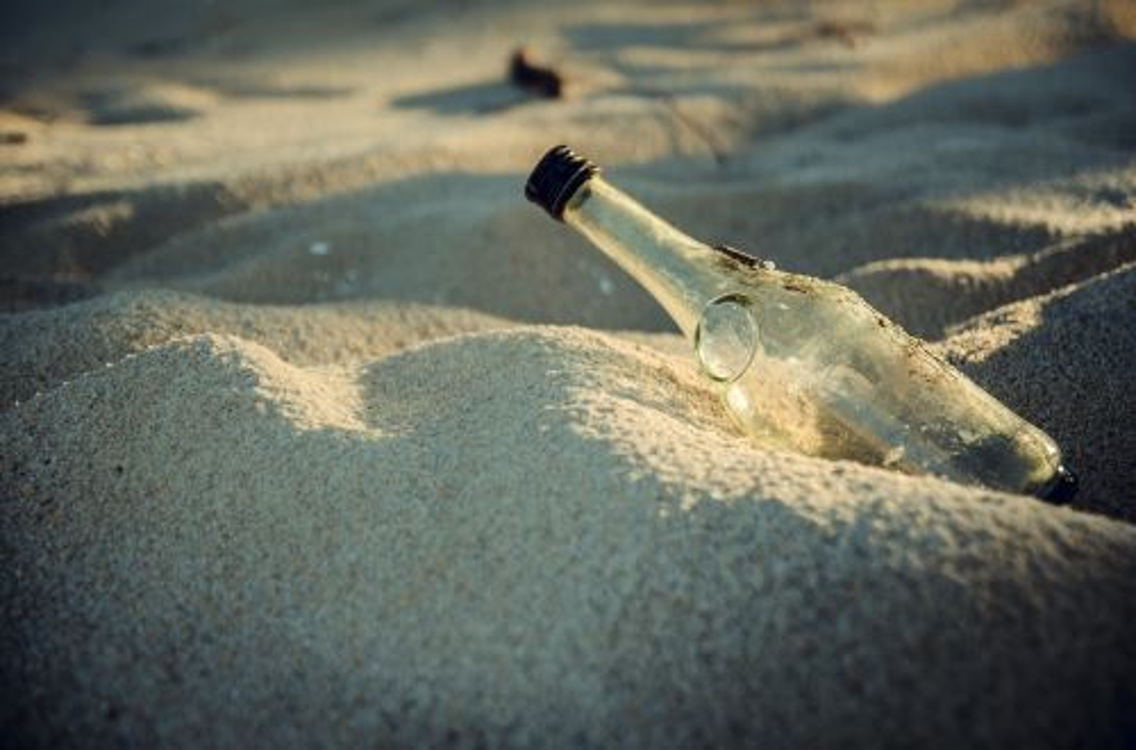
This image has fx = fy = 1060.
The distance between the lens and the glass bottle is 31.9 centimetres.
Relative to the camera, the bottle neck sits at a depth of 35.9 centimetres.
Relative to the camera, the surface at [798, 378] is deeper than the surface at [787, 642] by 7.5 centimetres.
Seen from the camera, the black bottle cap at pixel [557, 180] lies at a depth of 34.0 centimetres.
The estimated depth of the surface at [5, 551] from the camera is 29.1 centimetres.
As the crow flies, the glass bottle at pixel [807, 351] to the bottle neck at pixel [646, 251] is 7.0 centimetres.
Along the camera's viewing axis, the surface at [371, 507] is 28.6 centimetres out.
